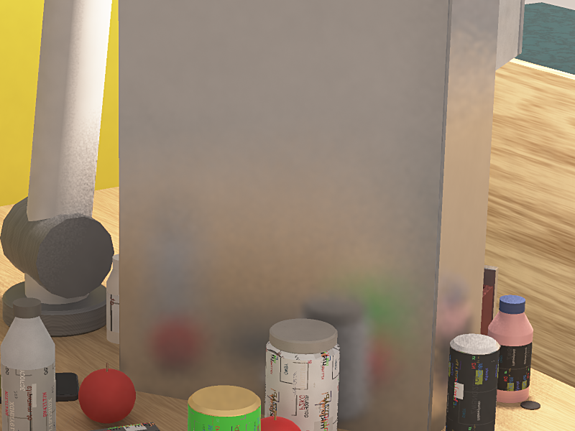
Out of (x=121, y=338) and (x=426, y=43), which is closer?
(x=426, y=43)

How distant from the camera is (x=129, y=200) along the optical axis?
212.9cm

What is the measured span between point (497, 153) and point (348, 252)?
2.378 ft

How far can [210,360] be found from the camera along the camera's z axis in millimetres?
2145

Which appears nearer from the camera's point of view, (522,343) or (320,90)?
(320,90)

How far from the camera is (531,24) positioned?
7.86m

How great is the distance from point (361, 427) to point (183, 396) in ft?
0.72

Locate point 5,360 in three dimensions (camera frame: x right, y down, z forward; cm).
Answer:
(-30.1, 15.4, 199.6)

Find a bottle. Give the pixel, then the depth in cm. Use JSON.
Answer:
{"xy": [512, 349], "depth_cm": 216.7}

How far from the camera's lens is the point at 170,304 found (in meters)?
2.15

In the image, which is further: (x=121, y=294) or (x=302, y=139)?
(x=121, y=294)

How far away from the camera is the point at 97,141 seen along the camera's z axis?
235.1 cm

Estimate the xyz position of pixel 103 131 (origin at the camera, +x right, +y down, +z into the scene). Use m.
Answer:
(-0.292, -0.134, 2.963)

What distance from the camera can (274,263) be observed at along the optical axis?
208.0cm

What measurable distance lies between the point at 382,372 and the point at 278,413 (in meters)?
0.13

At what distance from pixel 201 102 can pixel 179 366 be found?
317 millimetres

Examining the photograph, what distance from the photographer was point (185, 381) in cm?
216.5

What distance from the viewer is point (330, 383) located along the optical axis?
79.64 inches
